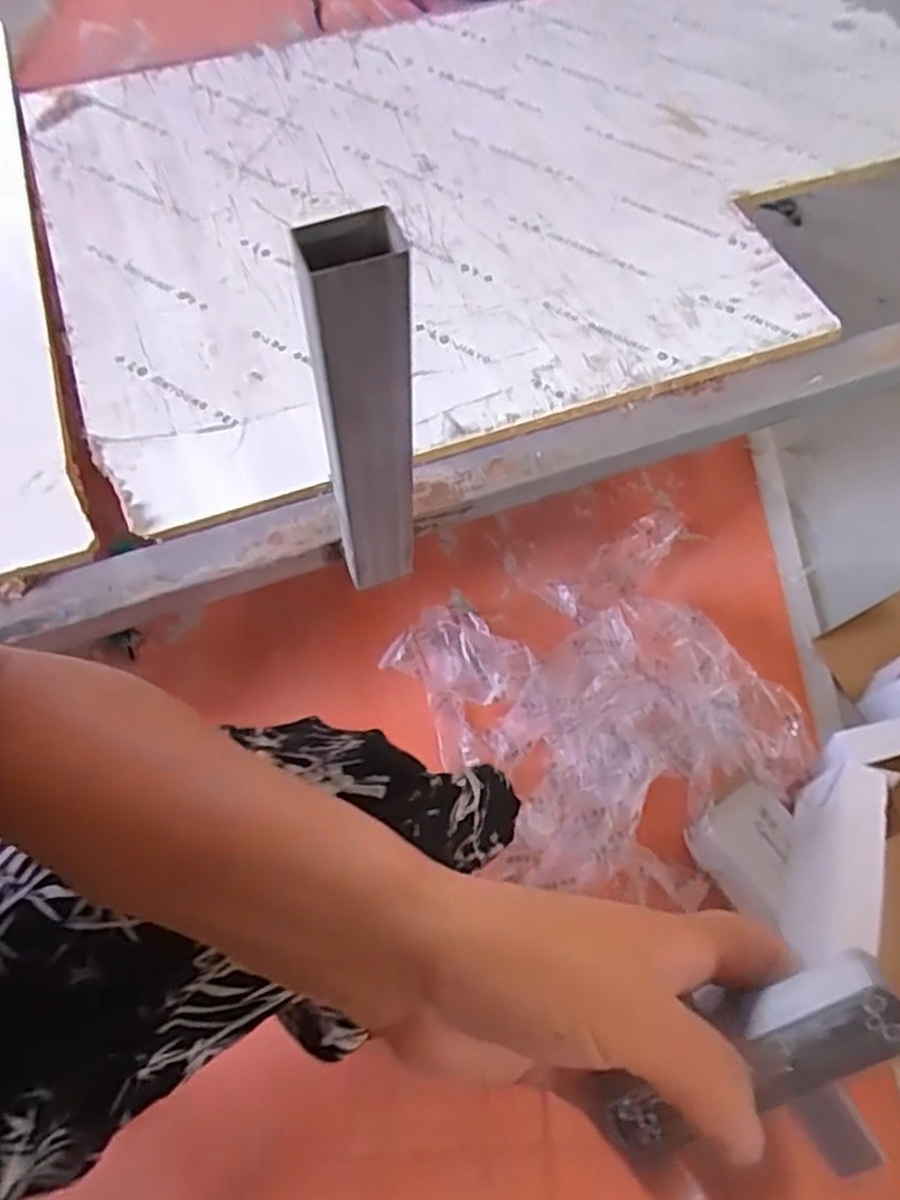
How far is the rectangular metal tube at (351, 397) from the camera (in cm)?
58.6
